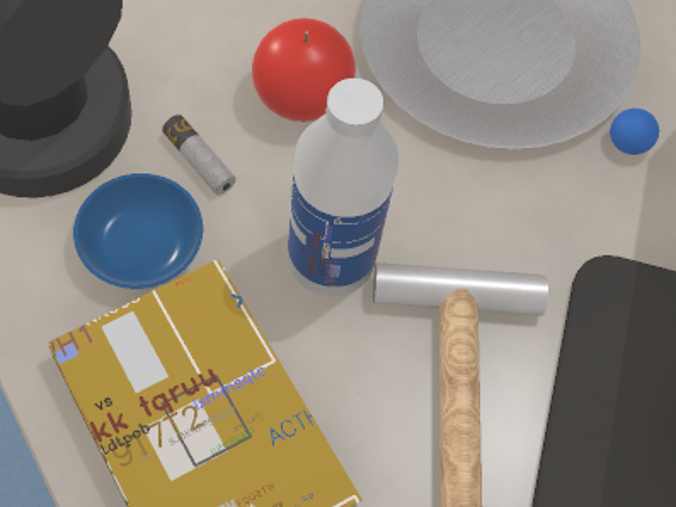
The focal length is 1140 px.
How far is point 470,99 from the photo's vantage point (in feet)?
2.771

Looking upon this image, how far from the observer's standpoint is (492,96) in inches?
33.38

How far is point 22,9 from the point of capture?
620 mm

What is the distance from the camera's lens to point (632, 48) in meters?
0.863

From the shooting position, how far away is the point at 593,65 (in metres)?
0.859

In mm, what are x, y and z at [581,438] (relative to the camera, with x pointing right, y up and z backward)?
(149, -114, -732)

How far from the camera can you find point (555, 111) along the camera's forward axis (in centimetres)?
83.8

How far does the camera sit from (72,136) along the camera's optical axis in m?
0.772

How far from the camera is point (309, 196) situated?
0.666 meters

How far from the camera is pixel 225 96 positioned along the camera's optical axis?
837 millimetres
